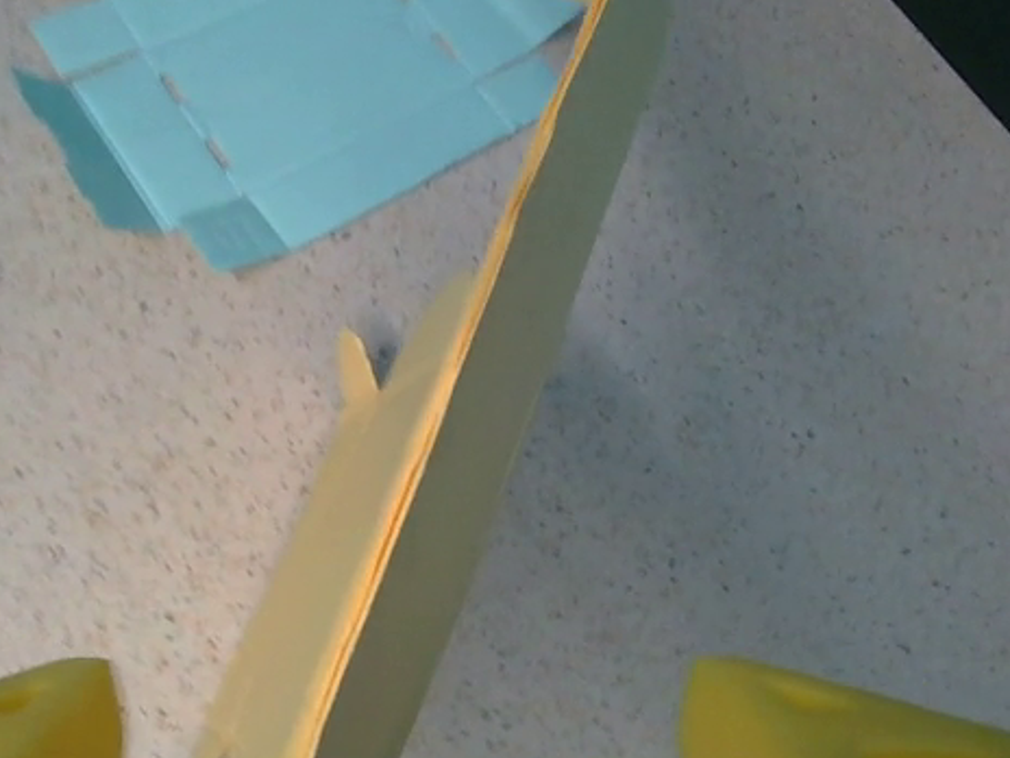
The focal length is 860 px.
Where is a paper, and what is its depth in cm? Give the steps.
Position in the image: (288, 57)
Endpoints: (51, 59), (540, 59)
Size in the image = 540 − 51 = 489 px
Actual size ≈ 26.5 cm
Distance = focal length × actual size / size in the image = 860 × 26.5 / 489 = 46.6 cm
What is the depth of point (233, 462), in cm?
38.3
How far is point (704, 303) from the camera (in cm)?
44.9
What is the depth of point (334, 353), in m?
0.407
